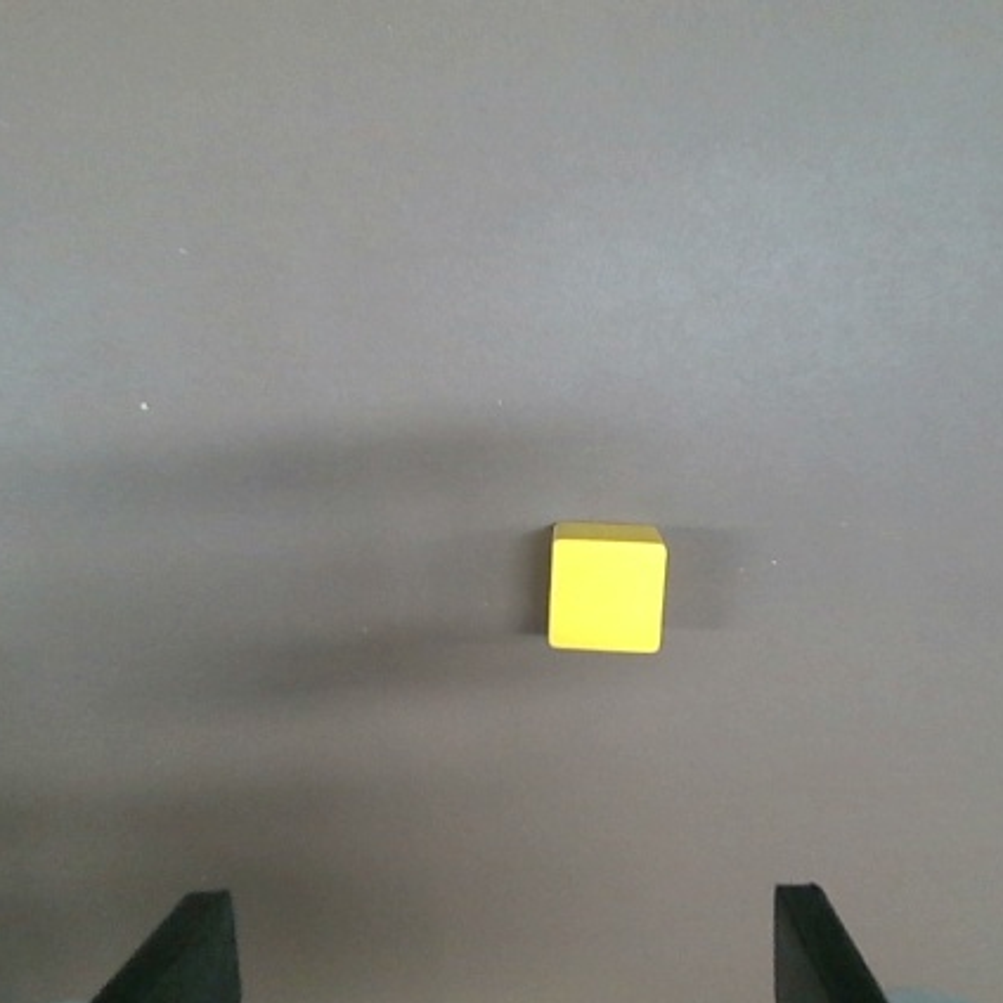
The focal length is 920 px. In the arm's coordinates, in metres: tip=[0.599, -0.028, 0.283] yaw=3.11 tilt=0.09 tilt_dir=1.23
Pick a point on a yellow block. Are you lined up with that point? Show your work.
Yellow block: at (604, 566)
Spot straight below the gripper: (552, 589)
Gap right in the image ≈ 0.024 m
Gap up in the image ≈ 0.011 m
Image right, in the arm's axes = (cos(yaw), sin(yaw)) = (cos(3.11), sin(3.11)) = (-1.000, 0.032)
Image up, in the arm's axes = (-sin(yaw), cos(yaw)) = (-0.032, -1.000)
Move = gap right × image right + gap up × image up = 0.024 × (-1.000, 0.032) + 0.011 × (-0.032, -1.000) = (-0.024, -0.010) m
New position = tip + move = (0.599, -0.028) + (-0.024, -0.010) = (0.575, -0.038) m
Length of the move = √((-0.024)² + (-0.010)²) = 0.026 m
Lined up (within 0.02 m)? 0.026 ≥ 0.02, so no
